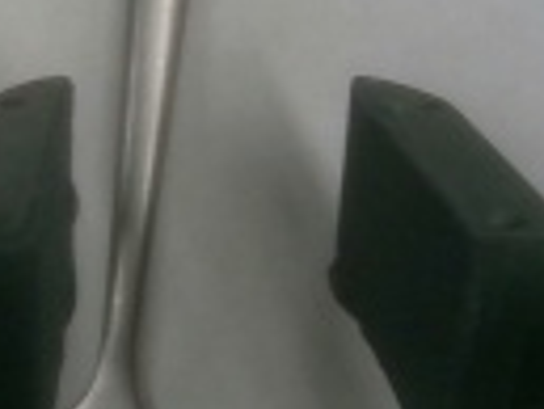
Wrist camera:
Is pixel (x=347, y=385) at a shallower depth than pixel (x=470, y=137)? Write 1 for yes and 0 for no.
0

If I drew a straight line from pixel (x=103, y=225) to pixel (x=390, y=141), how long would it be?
2.0 in

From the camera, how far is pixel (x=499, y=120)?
5.1 in

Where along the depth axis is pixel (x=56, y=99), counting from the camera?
3.6 in

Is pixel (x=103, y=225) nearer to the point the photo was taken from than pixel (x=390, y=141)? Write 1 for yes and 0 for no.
0

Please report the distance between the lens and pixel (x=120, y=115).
4.9 in

